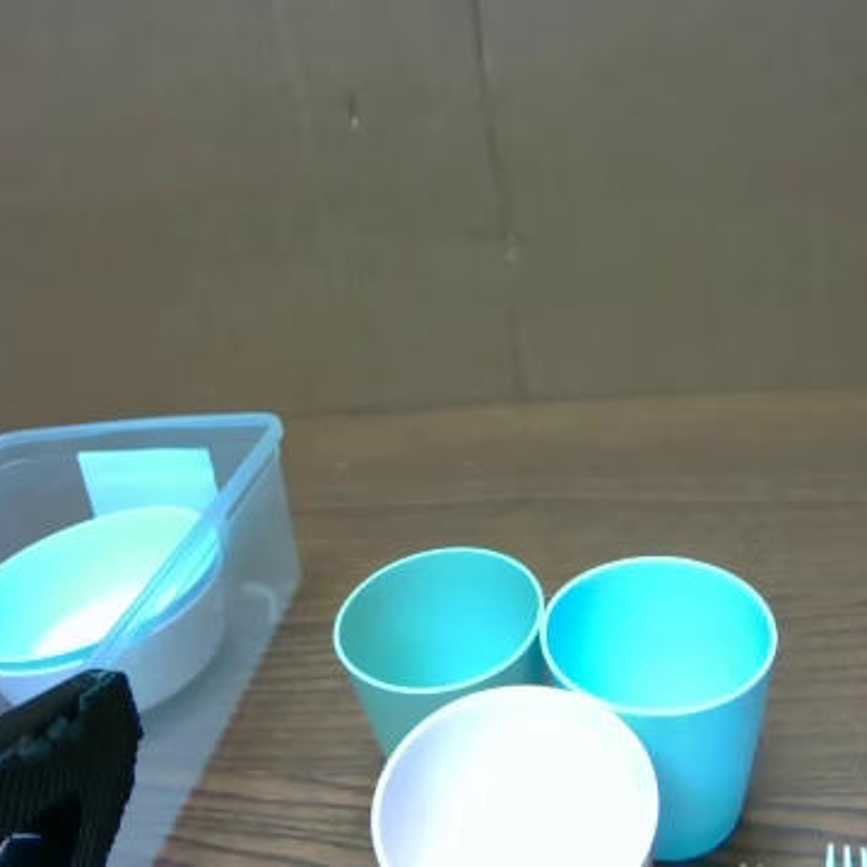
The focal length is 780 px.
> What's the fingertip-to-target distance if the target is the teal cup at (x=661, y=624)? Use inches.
About 8.4 in.
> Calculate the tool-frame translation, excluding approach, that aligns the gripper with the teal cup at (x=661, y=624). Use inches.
2.4 in right, 4.6 in down.
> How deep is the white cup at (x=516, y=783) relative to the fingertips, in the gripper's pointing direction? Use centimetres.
About 8.9 cm.
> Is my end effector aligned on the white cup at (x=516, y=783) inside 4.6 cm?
No.
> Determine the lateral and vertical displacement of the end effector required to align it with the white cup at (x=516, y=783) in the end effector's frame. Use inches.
0.2 in right, 4.5 in down.
